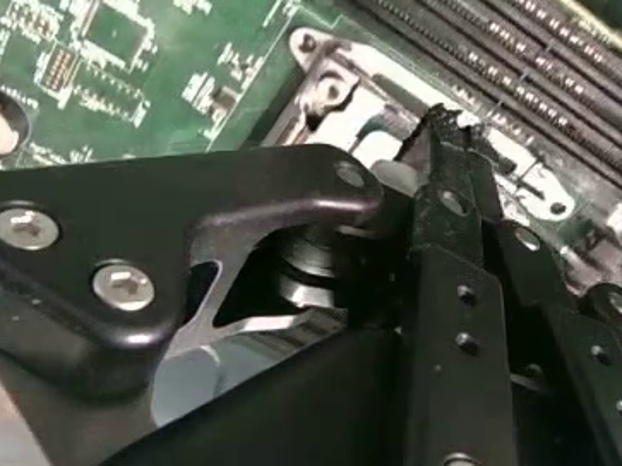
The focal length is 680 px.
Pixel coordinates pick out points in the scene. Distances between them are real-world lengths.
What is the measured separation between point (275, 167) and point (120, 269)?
34 millimetres

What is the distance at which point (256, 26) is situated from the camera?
0.617ft

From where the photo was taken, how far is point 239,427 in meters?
0.07

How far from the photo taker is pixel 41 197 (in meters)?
0.08

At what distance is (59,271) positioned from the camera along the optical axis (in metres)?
0.07

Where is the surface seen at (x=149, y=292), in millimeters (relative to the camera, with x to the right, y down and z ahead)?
(-17, 6, 74)

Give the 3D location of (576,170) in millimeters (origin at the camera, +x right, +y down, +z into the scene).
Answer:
(81, -19, 199)

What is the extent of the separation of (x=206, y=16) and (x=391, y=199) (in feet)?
0.32

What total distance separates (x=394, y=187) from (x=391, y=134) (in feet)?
0.24

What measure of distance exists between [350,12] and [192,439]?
5.47 inches

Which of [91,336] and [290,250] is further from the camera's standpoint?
[290,250]

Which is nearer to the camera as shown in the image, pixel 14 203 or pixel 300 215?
pixel 14 203

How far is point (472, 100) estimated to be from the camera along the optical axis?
0.19m

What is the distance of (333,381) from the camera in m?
0.08

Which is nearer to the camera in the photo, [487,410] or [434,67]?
[487,410]

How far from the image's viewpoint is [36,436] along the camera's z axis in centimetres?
6.9

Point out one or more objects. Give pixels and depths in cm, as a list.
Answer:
- socket (326, 79): 18.5 cm

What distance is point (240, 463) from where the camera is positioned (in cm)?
6.5
